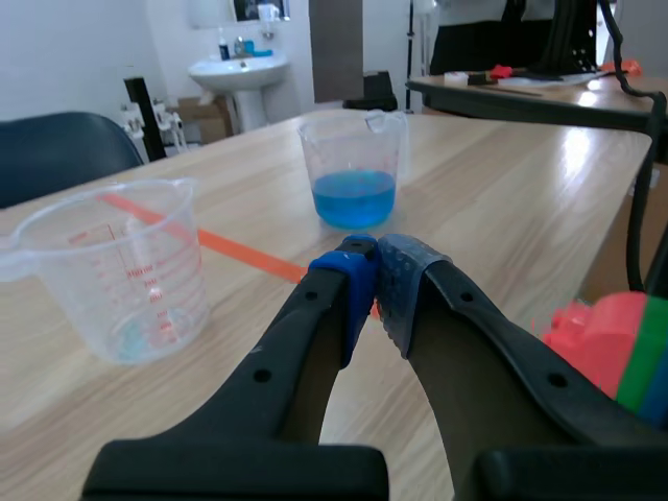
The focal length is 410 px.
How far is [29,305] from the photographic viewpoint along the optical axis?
0.308 metres

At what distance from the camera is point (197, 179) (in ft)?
1.799

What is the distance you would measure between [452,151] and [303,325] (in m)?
0.541

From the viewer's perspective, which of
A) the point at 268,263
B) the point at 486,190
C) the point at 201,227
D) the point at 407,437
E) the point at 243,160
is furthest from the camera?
the point at 243,160

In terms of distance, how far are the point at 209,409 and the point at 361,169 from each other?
0.979 feet

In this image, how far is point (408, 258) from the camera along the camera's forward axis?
0.103 m

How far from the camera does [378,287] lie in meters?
0.121

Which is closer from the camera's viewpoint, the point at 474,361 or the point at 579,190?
the point at 474,361

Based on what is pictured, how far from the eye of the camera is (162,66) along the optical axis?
2206 millimetres

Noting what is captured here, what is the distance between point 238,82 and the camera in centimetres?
232.8

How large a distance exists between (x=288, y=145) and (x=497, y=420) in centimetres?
63.7

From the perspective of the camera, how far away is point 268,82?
95.95 inches

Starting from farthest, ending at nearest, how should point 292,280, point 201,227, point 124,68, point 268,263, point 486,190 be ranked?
point 124,68, point 486,190, point 201,227, point 268,263, point 292,280

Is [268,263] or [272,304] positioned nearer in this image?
[272,304]

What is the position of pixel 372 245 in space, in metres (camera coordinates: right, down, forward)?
(0.009, -0.003, 0.113)

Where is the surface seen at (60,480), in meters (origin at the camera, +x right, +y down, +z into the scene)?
(-0.123, 0.099, 0.180)

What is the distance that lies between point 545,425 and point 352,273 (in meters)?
0.053

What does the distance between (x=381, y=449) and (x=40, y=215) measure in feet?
0.728

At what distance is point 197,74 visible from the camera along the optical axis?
223.0 centimetres

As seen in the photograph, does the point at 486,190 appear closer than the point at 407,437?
No

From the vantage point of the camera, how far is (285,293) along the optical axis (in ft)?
0.972

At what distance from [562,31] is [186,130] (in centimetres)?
200.3

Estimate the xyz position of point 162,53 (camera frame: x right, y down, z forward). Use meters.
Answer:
(-0.945, -1.102, 2.191)
